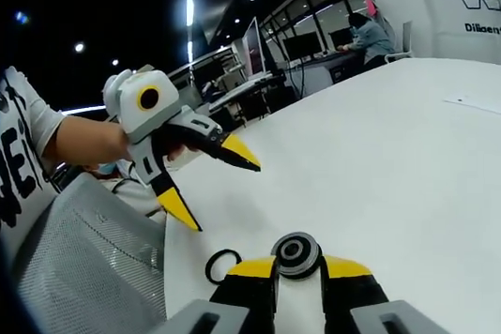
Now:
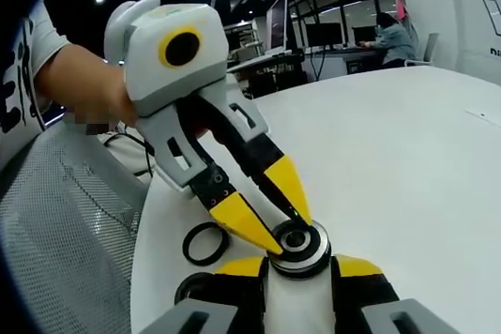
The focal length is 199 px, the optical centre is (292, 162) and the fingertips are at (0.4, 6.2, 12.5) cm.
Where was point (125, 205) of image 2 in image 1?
[143, 245]
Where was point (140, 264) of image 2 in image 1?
[171, 293]
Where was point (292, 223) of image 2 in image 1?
[288, 237]
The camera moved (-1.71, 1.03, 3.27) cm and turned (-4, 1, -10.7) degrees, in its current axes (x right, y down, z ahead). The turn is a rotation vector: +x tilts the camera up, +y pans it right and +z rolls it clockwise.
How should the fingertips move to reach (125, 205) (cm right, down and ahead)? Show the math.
Same point in image 1: (143, 245)
Lens distortion: too large to triangulate
Estimated depth ≈ 19.8 cm
Right of the camera ≈ -23.5 cm
Down from the camera ≈ 6.1 cm
Offset = (right, down, depth) - fingertips = (-23.5, 6.1, 19.8) - (0.4, 6.2, 12.5) = (-23.9, -0.1, 7.3) cm
Between the fingers? no
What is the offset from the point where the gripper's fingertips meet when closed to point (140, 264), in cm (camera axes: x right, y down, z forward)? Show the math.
Same point in image 1: (171, 293)
Lens distortion: too large to triangulate
Estimated depth ≈ 13.1 cm
Right of the camera ≈ -14.9 cm
Down from the camera ≈ 9.9 cm
Offset = (right, down, depth) - fingertips = (-14.9, 9.9, 13.1) - (0.4, 6.2, 12.5) = (-15.3, 3.7, 0.6) cm
Between the fingers? no
